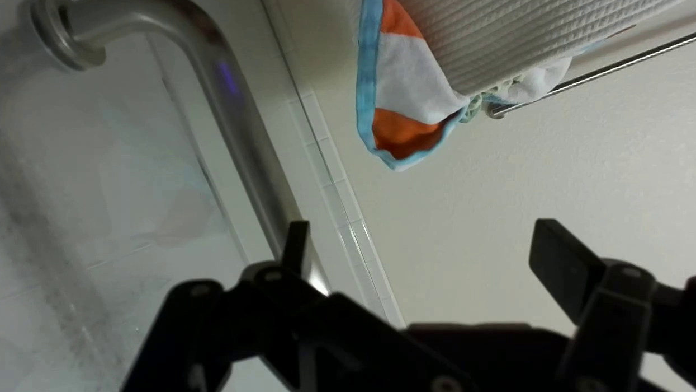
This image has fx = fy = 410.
What is the distance between the camera and the point at (53, 218) (mm)? 193 mm
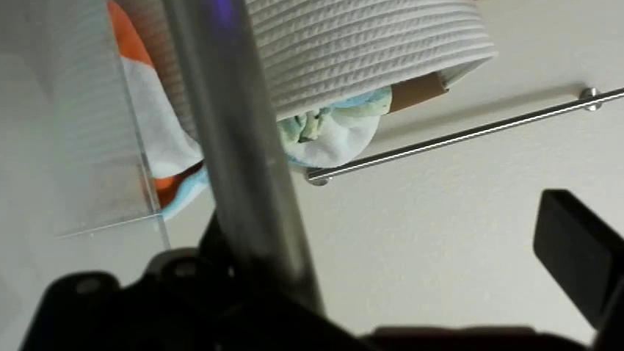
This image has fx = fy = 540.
What is the distance between the camera and the point at (471, 210) (mm)? 1093 mm
